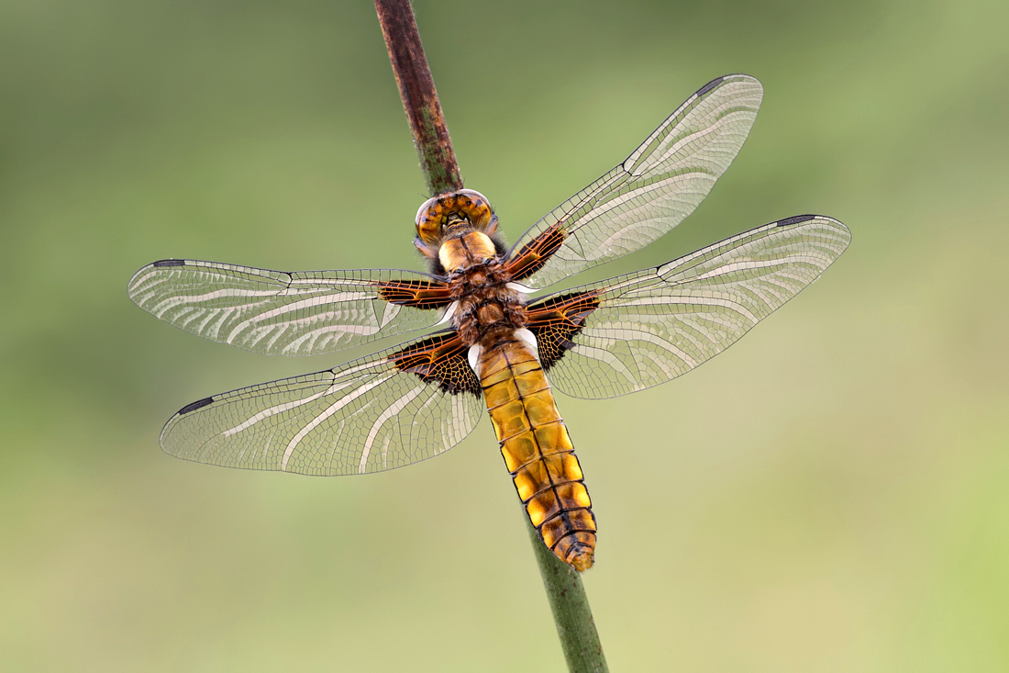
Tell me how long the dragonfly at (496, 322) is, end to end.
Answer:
7.0 cm
